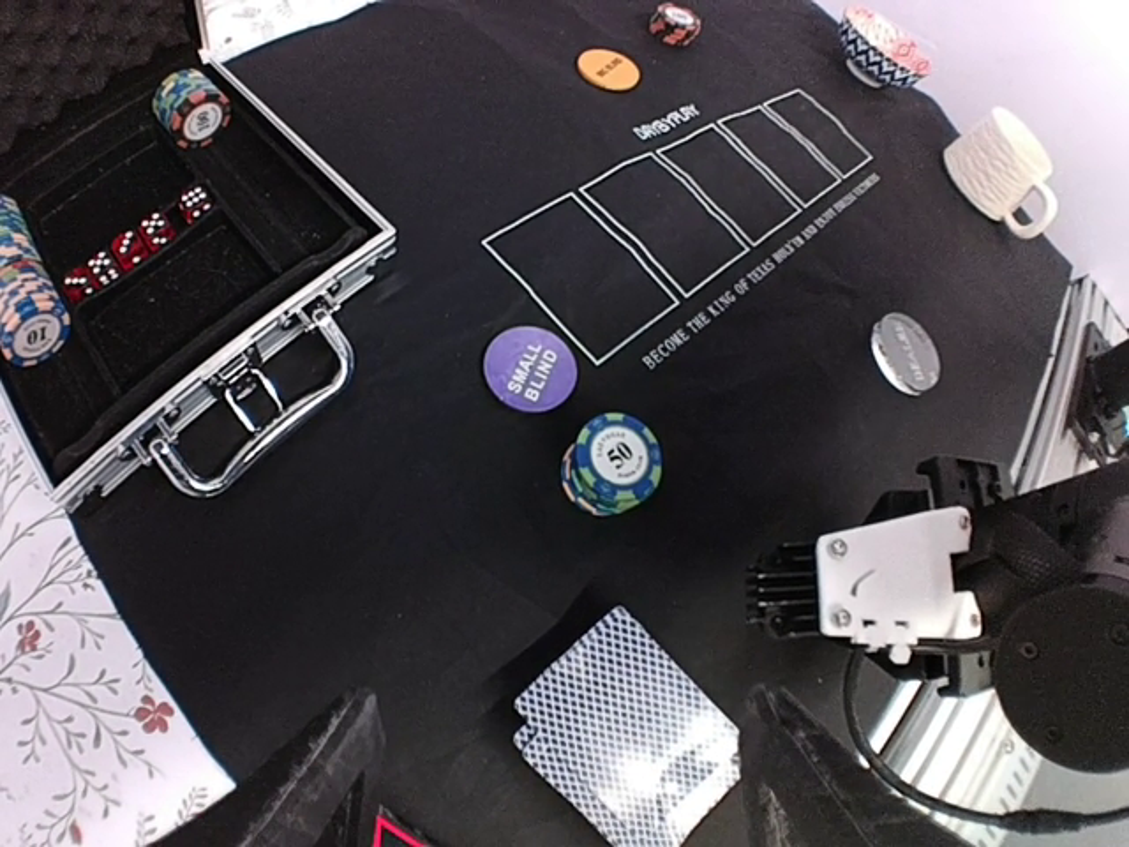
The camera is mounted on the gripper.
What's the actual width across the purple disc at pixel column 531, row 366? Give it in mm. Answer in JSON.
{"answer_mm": 47}
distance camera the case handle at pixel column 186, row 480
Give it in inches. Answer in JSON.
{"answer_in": 8.9}
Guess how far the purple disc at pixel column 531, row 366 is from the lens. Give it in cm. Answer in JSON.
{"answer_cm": 29.9}
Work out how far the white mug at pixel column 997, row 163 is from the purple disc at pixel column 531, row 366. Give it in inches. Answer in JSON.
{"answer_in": 20.8}
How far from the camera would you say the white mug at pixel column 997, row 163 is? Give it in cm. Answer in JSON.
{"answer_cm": 45.4}
